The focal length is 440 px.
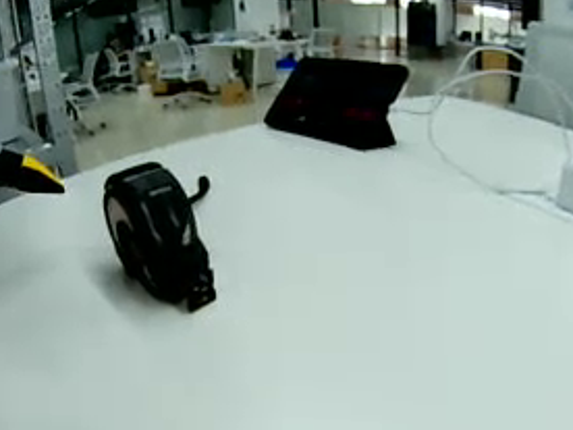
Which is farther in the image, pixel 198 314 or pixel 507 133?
pixel 507 133

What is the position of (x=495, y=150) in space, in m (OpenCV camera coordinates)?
(0.304, -0.103, 0.591)

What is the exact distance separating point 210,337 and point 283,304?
0.178 ft

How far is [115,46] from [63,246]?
5.798 m

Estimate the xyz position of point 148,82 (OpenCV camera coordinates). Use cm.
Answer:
(-160.6, -163.6, 493.2)

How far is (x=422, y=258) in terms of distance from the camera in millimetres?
329

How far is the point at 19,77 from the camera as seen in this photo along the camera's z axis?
43.99 inches

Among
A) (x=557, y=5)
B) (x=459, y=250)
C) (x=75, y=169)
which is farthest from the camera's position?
(x=557, y=5)

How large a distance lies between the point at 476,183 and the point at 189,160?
358 mm

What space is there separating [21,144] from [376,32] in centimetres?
535.4

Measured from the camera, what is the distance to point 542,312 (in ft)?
0.868

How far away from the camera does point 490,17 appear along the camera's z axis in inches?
199.92

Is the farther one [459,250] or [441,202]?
[441,202]

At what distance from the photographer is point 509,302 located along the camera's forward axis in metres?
0.277

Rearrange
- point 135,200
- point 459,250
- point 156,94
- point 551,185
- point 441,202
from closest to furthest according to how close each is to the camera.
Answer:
1. point 135,200
2. point 459,250
3. point 441,202
4. point 551,185
5. point 156,94

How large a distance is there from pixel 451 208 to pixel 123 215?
0.974 feet

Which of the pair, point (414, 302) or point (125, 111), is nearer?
point (414, 302)

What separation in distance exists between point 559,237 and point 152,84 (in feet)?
16.613

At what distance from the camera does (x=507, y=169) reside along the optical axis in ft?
1.694

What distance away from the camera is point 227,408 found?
20.5 centimetres

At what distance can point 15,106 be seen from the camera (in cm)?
113.7

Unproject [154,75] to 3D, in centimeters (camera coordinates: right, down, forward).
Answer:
(-151.8, -169.4, 488.9)

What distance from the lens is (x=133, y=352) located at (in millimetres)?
244
